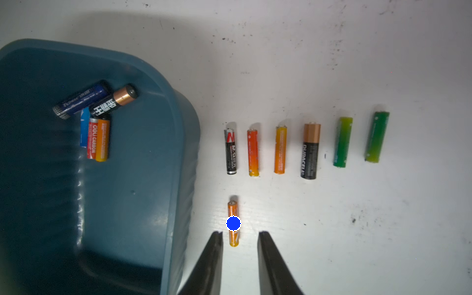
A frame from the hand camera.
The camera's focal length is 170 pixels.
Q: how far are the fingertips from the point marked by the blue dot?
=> 7.7 cm
